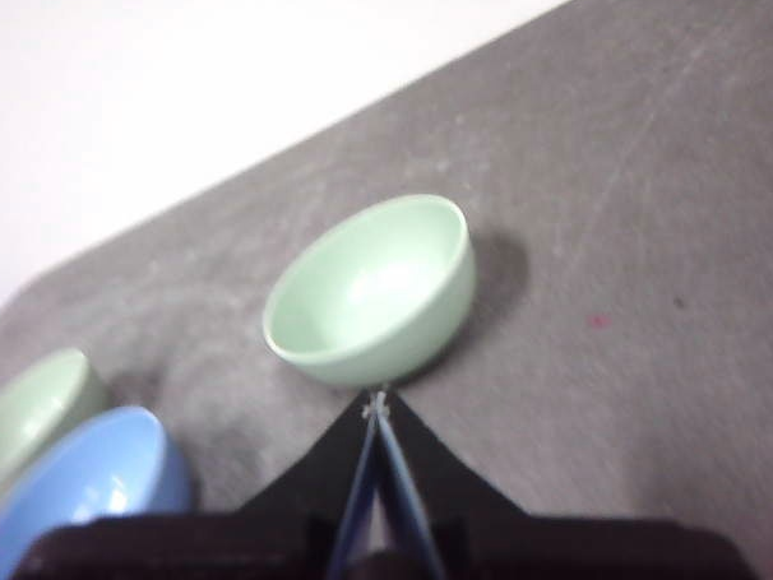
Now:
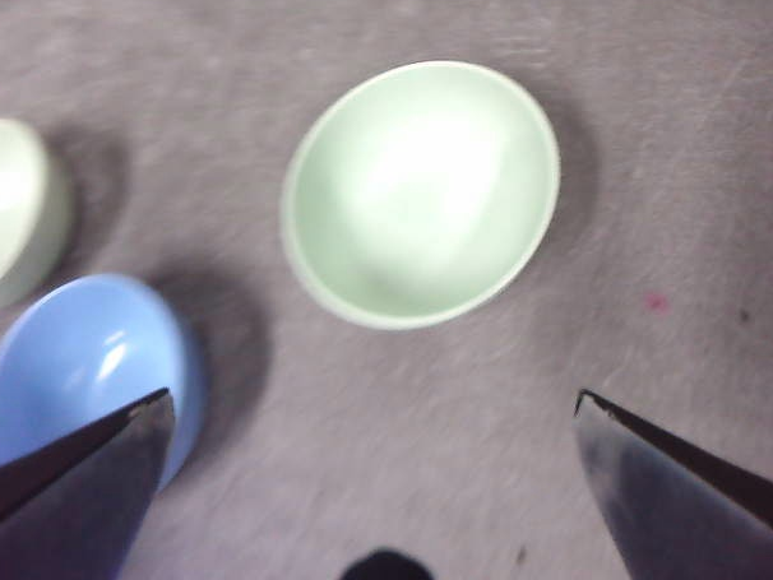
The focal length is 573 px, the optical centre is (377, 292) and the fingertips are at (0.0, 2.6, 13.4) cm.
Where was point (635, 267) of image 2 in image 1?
[573, 305]
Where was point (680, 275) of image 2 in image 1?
[612, 297]
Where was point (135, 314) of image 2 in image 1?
[135, 444]
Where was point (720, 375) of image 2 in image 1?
[673, 349]
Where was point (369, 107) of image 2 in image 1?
[336, 257]
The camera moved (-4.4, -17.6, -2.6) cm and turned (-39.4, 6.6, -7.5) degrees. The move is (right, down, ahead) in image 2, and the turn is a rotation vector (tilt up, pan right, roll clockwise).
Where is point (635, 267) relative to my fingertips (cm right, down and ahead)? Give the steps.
Same point in image 1: (573, 305)
Lens distortion: small
With the camera's turn undone = (573, 305) rotated by (39.4, -6.6, 7.5) degrees = (564, -116)
Parallax in y = -116 - 267 = -383 px
Pixels from centre = -116 - 292 = -408 px
Depth = (focal length * move down - pixels from centre * move ahead) / parallax = (573 * (-17.6) - (-408) * (-2.6)) / (-383) = (-10084.8 - 1060.8) / (-383) = -11145.6 / (-383) = 29.1 cm
Right of the camera = (x - centre x) * depth / focal length = (635 - 377) * 29.1 / 573 = 13.1 cm
Down from the camera = (y - centre y) * depth / focal length = (267 - 292) * 29.1 / 573 = -1.3 cm
From the fingertips = (right, down, depth) - fingertips = (13.1, -1.3, 29.1) - (0.0, 2.6, 13.4) = (13.1, -3.9, 15.7) cm
Between the fingers? no
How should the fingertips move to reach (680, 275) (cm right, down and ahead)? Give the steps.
Same point in image 1: (612, 297)
Lens distortion: small
With the camera's turn undone = (612, 297) rotated by (39.4, -6.6, 7.5) degrees = (611, -119)
Parallax in y = -119 - 275 = -394 px
Pixels from centre = -119 - 292 = -411 px
Depth = (focal length * move down - pixels from centre * move ahead) / parallax = (573 * (-17.6) - (-411) * (-2.6)) / (-394) = (-10084.8 - 1068.6) / (-394) = -11153.4 / (-394) = 28.3 cm
Right of the camera = (x - centre x) * depth / focal length = (680 - 377) * 28.3 / 573 = 15.0 cm
Down from the camera = (y - centre y) * depth / focal length = (275 - 292) * 28.3 / 573 = -0.8 cm
From the fingertips = (right, down, depth) - fingertips = (15.0, -0.8, 28.3) - (0.0, 2.6, 13.4) = (15.0, -3.4, 14.9) cm
Between the fingers? no
